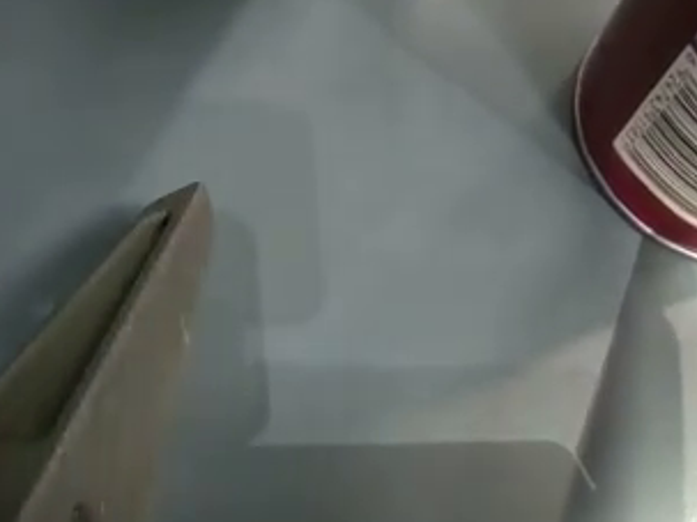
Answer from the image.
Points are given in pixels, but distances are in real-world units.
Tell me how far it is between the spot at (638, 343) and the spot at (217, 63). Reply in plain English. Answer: Straight-line distance, the spot at (638, 343) to the spot at (217, 63): 10.1 centimetres.
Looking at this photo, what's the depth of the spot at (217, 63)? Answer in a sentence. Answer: As far as I can tell, the spot at (217, 63) is 15.9 centimetres from the camera.
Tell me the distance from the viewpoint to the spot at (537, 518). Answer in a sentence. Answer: The distance from the camera to the spot at (537, 518) comes out to 12.8 centimetres.
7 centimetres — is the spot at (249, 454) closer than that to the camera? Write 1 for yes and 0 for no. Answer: 0
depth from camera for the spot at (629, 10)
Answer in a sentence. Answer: The range from the camera to the spot at (629, 10) is 13.1 centimetres.
